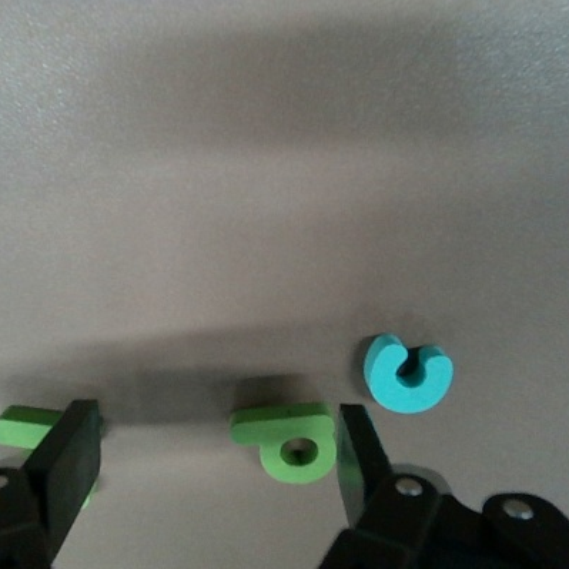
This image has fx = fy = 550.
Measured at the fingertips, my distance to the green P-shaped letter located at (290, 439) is 26 mm.
